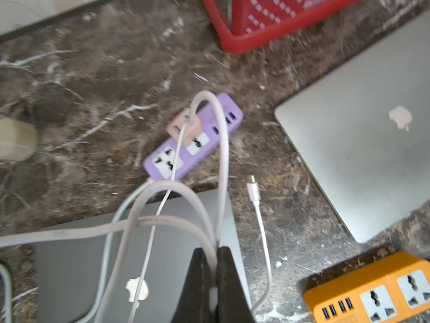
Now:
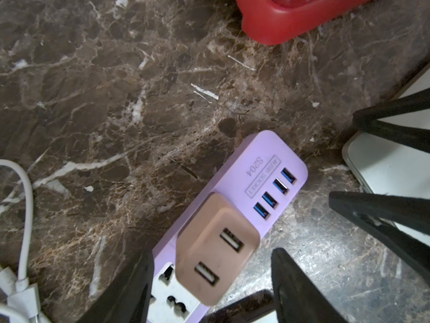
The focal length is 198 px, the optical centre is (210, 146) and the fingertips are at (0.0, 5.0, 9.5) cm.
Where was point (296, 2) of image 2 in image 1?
[243, 32]
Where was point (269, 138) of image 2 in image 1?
[223, 96]
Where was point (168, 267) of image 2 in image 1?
[169, 148]
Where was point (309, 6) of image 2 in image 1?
[252, 34]
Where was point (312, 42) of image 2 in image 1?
[265, 53]
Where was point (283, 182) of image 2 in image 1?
[228, 118]
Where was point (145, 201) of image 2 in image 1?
[164, 127]
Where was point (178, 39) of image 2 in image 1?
[190, 51]
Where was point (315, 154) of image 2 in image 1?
[259, 114]
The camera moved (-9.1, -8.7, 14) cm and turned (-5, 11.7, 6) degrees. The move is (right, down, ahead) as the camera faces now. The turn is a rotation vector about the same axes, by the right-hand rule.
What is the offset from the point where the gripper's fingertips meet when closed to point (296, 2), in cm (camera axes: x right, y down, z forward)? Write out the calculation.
Match in image 1: (243, 32)
Lens distortion: small
With the camera's turn undone = (243, 32) rotated by (5, -11.7, -6) degrees = (189, 8)
Parallax in x = 189 - 296 = -107 px
Pixels from centre = 189 - 210 = -21 px
Depth = (focal length × move right - pixels from centre × move ahead) / parallax = (198 × (-9.1) - (-21) × 14) / (-107) = (-1801.8 - (-294)) / (-107) = -1507.8 / (-107) = 14.1 cm
Right of the camera ≈ 6.1 cm
Down from the camera ≈ -9.6 cm
Offset = (right, down, depth) - fingertips = (6.1, -9.6, 14.1) - (0.0, 5.0, 9.5) = (6.1, -14.6, 4.6) cm
Between the fingers? no
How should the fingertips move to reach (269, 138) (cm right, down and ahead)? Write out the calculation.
Match in image 1: (223, 96)
Lens distortion: small
With the camera's turn undone = (223, 96) rotated by (5, -11.7, -6) degrees = (176, 78)
Parallax in x = 176 - 269 = -93 px
Pixels from centre = 176 - 210 = -34 px
Depth = (focal length × move right - pixels from centre × move ahead) / parallax = (198 × (-9.1) - (-34) × 14) / (-93) = (-1801.8 - (-476)) / (-93) = -1325.8 / (-93) = 14.3 cm
Right of the camera = (x - centre x) × depth / focal length = (269 - 210) × 14.3 / 198 = 4.3 cm
Down from the camera = (y - centre y) × depth / focal length = (138 - 146) × 14.3 / 198 = -0.6 cm
Offset = (right, down, depth) - fingertips = (4.3, -0.6, 14.3) - (0.0, 5.0, 9.5) = (4.3, -5.6, 4.8) cm
Between the fingers? no
